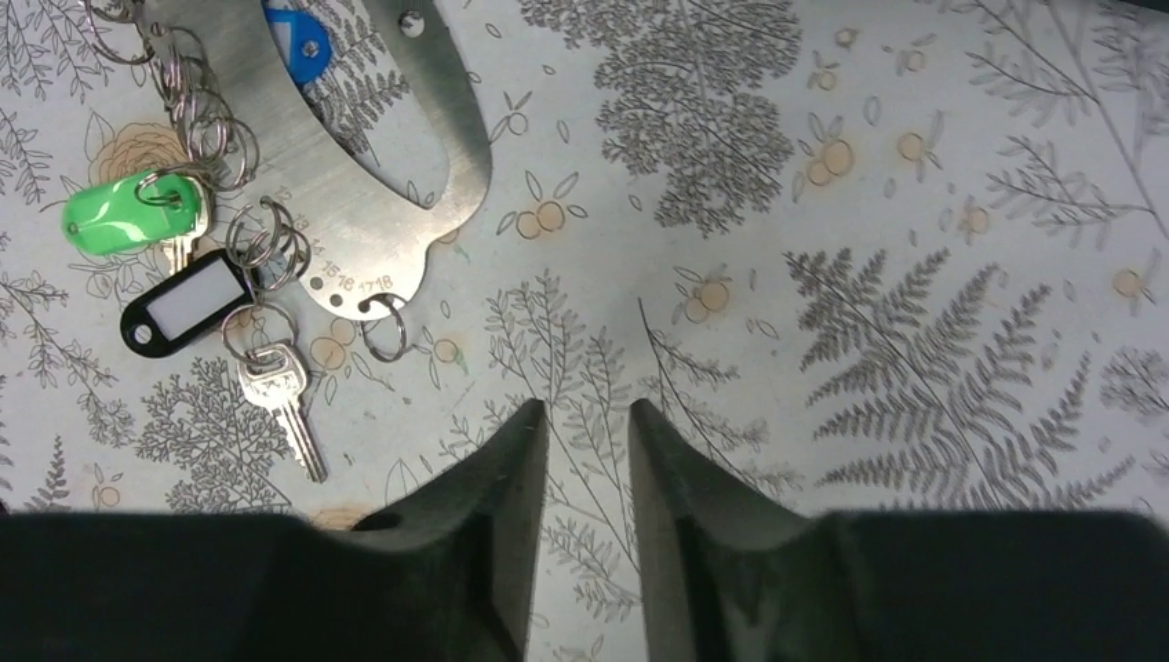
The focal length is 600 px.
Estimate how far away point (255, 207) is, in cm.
20.0
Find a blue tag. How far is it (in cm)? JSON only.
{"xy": [297, 33], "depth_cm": 19.0}
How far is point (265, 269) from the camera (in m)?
0.204
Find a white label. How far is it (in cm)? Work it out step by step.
Location: (186, 308)
Opposite edges: (158, 325), (232, 273)
Span in pixels = sqrt((232 - 158)**2 + (325 - 273)**2) = 90 px
True span ~ 3.1 cm
Depth = focal length * true span / span in pixels = 600 * 3.1 / 90 = 20.7 cm
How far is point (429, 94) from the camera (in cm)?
19.3
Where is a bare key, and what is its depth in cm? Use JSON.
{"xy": [281, 400], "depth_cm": 21.1}
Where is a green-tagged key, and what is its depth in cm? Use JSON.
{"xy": [117, 213], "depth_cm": 19.4}
